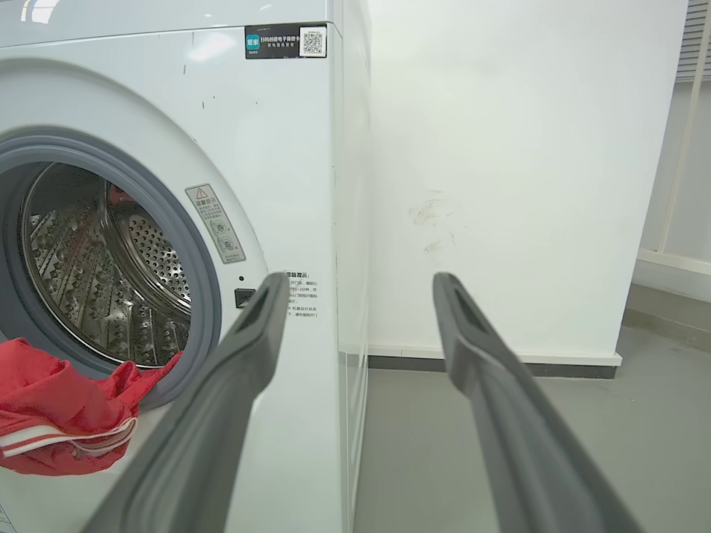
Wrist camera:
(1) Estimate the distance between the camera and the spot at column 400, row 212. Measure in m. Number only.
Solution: 0.945
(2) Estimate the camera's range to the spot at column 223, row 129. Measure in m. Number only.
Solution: 0.314
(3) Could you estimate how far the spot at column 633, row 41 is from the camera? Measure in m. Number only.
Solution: 0.766
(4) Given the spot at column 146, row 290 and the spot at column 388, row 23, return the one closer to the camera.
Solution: spot at column 146, row 290
